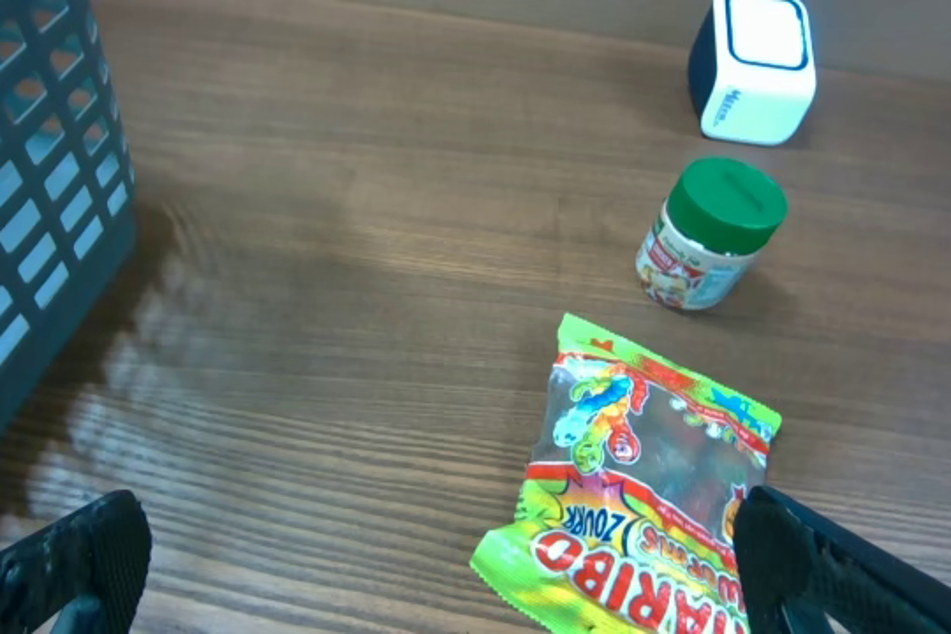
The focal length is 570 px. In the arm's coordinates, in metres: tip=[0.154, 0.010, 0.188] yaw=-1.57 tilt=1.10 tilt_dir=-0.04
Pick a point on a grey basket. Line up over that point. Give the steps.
Grey basket: at (7, 175)
Spot straight below the gripper: below the picture
Offset right in the picture ≈ -0.189 m
Offset up in the picture ≈ 0.170 m
Picture right, in the arm's axes = (cos(yaw), sin(yaw)) = (cos(-1.57), sin(-1.57)) = (0.001, -1.000)
Picture up, in the arm's axes = (-sin(yaw), cos(yaw)) = (1.000, 0.001)
Move = offset right · picture right + offset up · picture up = -0.189 · (0.001, -1.000) + 0.170 · (1.000, 0.001) = (0.170, 0.189) m
Target = tip + move = (0.154, 0.010) + (0.170, 0.189) = (0.324, 0.199) m
Length of the move = √(0.170² + 0.189²) = 0.254 m
Lined up to begin with (within 0.02 m)? 0.254 ≥ 0.02, so no
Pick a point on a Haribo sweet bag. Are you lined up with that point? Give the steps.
Haribo sweet bag: at (610, 560)
Spot straight below the gripper: below the picture
Offset right in the picture ≈ 0.091 m
Offset up in the picture ≈ 0.037 m
Picture right, in the arm's axes = (cos(yaw), sin(yaw)) = (cos(-1.57), sin(-1.57)) = (0.001, -1.000)
Picture up, in the arm's axes = (-sin(yaw), cos(yaw)) = (1.000, 0.001)
Move = offset right · picture right + offset up · picture up = 0.091 · (0.001, -1.000) + 0.037 · (1.000, 0.001) = (0.037, -0.091) m
Target = tip + move = (0.154, 0.010) + (0.037, -0.091) = (0.191, -0.081) m
Length of the move = √(0.037² + (-0.091)²) = 0.098 m
Lined up (within 0.02 m)? 0.098 ≥ 0.02, so no
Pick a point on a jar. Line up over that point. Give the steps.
Jar: at (722, 212)
Spot straight below the gripper: below the picture
Offset right in the picture ≈ 0.175 m
Offset up in the picture ≈ 0.224 m
Picture right, in the arm's axes = (cos(yaw), sin(yaw)) = (cos(-1.57), sin(-1.57)) = (0.001, -1.000)
Picture up, in the arm's axes = (-sin(yaw), cos(yaw)) = (1.000, 0.001)
Move = offset right · picture right + offset up · picture up = 0.175 · (0.001, -1.000) + 0.224 · (1.000, 0.001) = (0.224, -0.175) m
Target = tip + move = (0.154, 0.010) + (0.224, -0.175) = (0.378, -0.165) m
Length of the move = √(0.224² + (-0.175)²) = 0.284 m
Lined up to begin with (within 0.02 m)? 0.284 ≥ 0.02, so no
